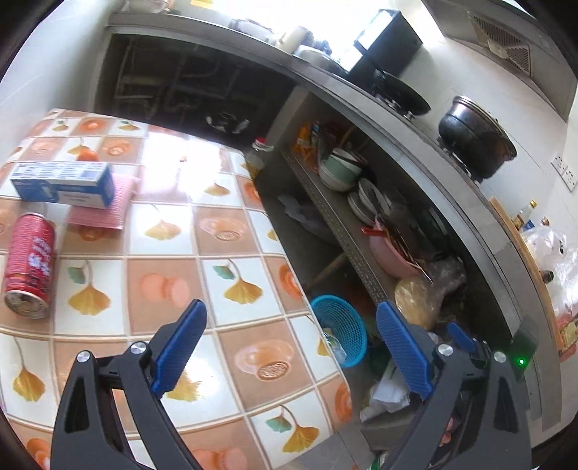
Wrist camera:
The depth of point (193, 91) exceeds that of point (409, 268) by 15 in.
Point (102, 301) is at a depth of 7 in.
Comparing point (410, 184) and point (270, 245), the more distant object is point (410, 184).
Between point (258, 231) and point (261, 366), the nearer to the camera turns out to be point (261, 366).
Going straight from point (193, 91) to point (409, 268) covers 57 in.
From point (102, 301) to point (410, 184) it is 45 in.
